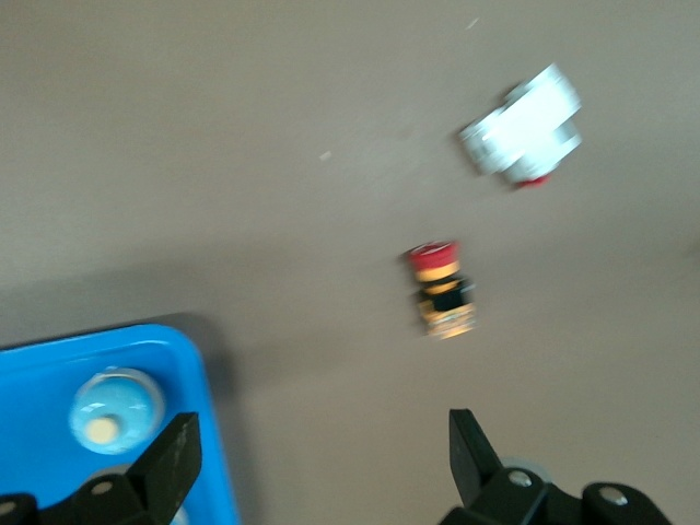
Up-down offset from the TCP line to the small orange-and-red push button at (442, 289), per the wrist camera?
Answer: Up 0.017 m
